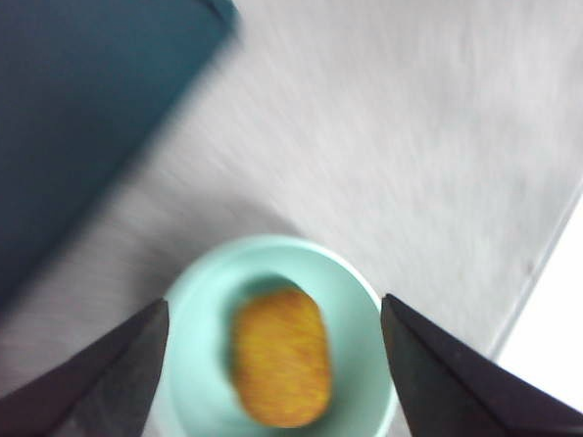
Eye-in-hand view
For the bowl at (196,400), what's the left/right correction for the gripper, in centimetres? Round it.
5 centimetres to the left

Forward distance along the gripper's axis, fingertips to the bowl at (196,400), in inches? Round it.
Around 4 inches

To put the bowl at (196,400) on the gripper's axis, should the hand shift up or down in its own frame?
Down

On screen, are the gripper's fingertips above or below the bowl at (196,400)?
Above

